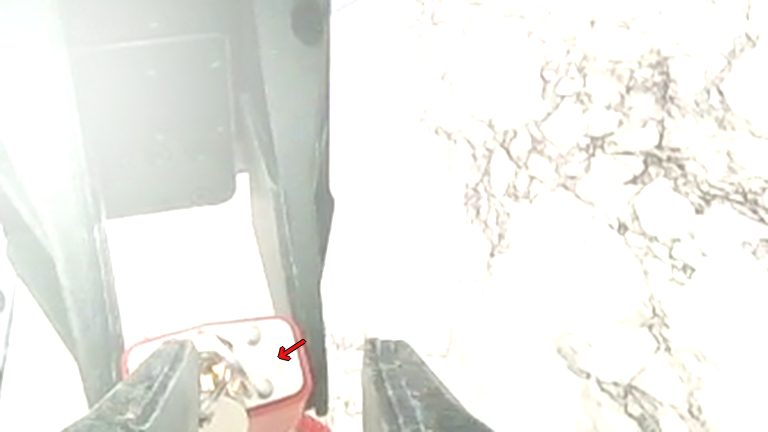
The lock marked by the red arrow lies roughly 2.1 cm from the fingertips.
